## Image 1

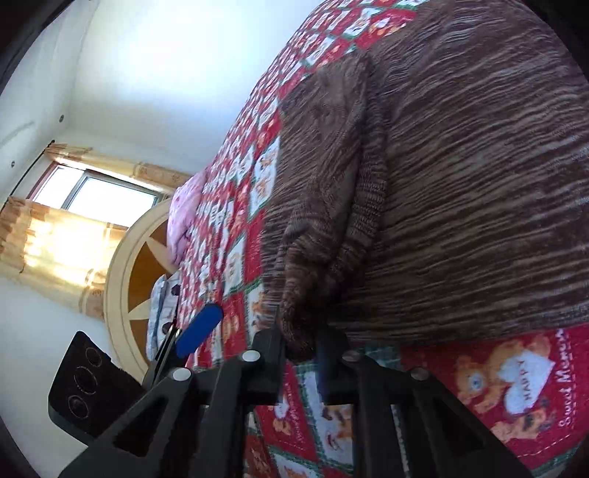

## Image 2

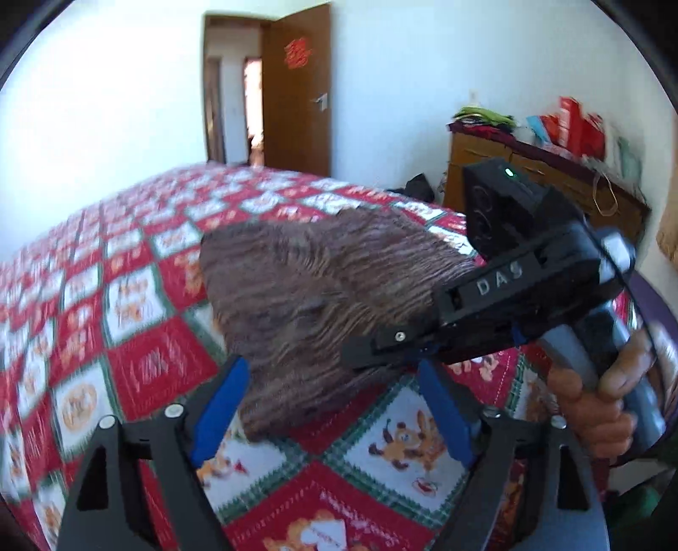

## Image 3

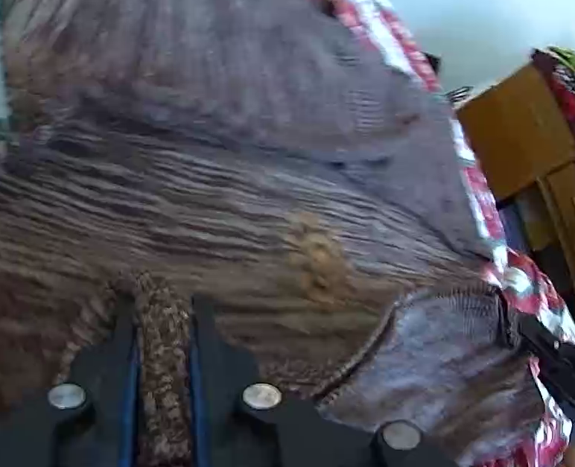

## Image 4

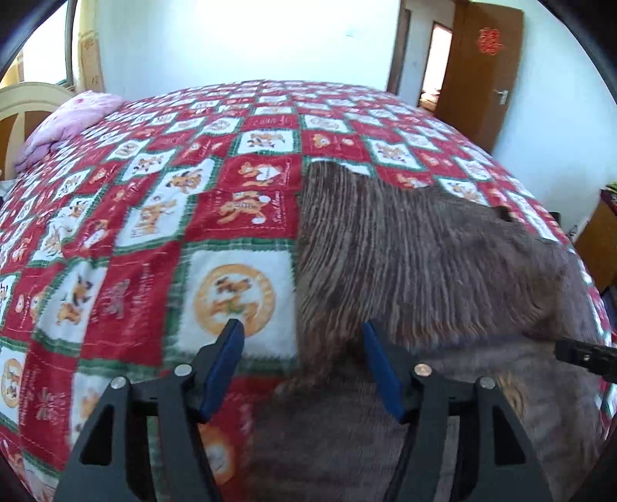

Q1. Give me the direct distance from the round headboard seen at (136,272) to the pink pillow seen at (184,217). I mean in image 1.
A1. 0.57 m

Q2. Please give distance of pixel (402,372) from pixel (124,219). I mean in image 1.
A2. 2.18 m

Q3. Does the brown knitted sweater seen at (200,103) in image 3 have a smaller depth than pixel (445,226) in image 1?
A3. nope

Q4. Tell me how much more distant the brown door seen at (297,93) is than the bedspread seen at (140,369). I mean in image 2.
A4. 1.75 m

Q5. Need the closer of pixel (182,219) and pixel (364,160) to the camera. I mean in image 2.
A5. pixel (182,219)

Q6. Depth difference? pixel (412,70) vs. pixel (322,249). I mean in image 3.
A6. 0.29 m

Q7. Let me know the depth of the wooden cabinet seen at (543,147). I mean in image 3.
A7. 1.24 m

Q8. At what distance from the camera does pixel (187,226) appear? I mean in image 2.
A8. 0.41 m

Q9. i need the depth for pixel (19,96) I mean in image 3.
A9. 0.12 m

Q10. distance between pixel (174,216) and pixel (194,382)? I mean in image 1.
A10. 1.58 m

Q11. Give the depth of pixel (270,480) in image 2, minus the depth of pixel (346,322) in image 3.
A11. -0.10 m

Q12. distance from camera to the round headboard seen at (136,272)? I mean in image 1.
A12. 1.33 m

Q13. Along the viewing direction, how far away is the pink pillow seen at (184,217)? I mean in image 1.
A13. 1.32 m

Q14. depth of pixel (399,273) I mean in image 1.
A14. 0.10 m

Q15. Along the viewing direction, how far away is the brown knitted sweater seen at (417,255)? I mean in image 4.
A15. 0.16 m

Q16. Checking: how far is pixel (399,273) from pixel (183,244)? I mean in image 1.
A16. 1.50 m

